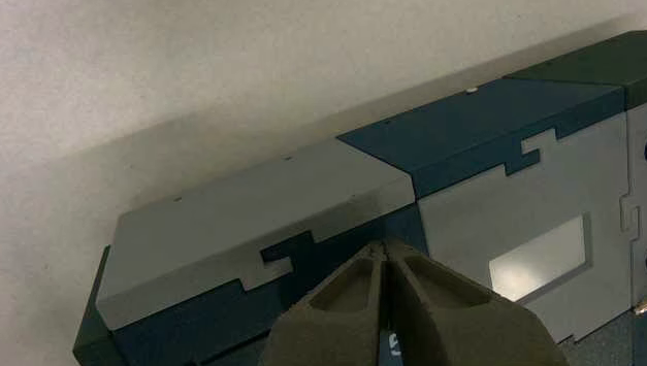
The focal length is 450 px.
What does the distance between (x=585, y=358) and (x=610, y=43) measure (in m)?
0.169

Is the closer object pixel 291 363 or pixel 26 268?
pixel 291 363

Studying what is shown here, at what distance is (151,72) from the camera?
0.195 metres

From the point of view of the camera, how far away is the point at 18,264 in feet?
0.646

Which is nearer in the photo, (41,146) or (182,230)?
(182,230)

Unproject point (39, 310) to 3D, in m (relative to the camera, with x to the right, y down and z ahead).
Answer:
(-0.124, 0.056, 0.204)

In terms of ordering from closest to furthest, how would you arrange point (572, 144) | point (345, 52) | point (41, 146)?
point (572, 144)
point (41, 146)
point (345, 52)

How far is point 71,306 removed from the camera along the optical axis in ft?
0.680

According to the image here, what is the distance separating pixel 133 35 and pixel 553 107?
171 millimetres

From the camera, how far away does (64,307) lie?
8.13 inches

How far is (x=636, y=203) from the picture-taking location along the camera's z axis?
7.31 inches

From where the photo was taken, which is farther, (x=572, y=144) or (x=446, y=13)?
(x=446, y=13)

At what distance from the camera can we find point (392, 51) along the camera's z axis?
22.5 cm

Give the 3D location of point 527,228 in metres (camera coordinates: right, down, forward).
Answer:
(0.080, 0.018, 0.169)

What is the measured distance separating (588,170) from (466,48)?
0.099 metres

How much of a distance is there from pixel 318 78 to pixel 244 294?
0.389 ft

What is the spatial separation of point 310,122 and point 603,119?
0.128 meters

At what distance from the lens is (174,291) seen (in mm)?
130

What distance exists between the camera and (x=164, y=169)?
0.206 metres

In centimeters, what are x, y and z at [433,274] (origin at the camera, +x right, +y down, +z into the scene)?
(2.6, 2.2, 10.5)

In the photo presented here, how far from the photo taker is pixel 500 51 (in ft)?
0.804

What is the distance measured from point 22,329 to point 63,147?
3.28 inches

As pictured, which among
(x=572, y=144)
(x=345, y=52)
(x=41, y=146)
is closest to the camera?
(x=572, y=144)
